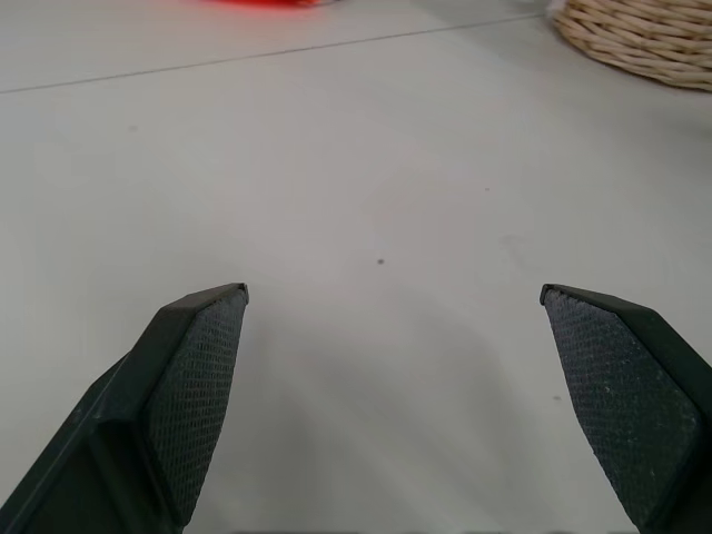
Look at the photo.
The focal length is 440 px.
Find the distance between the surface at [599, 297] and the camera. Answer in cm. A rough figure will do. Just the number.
9
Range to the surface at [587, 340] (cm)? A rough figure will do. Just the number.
8
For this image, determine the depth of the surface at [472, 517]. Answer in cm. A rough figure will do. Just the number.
11
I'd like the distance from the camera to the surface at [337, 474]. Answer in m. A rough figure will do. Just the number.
0.11
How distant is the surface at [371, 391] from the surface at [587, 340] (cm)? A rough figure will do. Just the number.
7
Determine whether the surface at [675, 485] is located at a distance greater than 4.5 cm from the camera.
yes
